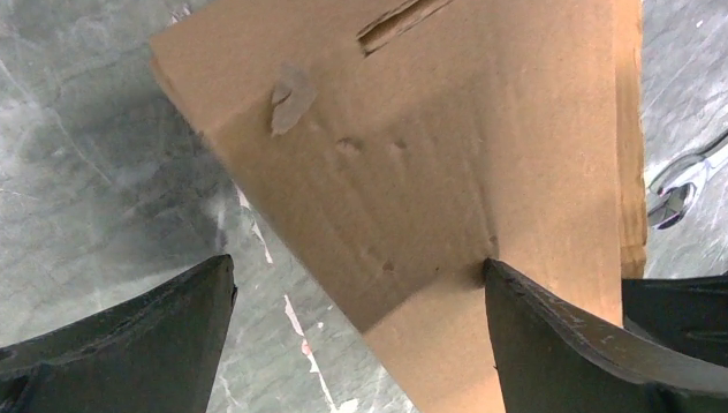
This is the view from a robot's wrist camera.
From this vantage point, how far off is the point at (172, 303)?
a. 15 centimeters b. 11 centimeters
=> b
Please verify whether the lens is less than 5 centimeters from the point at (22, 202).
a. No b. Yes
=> a
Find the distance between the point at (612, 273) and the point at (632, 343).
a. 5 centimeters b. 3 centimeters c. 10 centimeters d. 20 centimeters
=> c
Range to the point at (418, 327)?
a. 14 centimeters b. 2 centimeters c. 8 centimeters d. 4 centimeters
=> a
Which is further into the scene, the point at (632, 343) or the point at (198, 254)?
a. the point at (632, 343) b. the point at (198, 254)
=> b
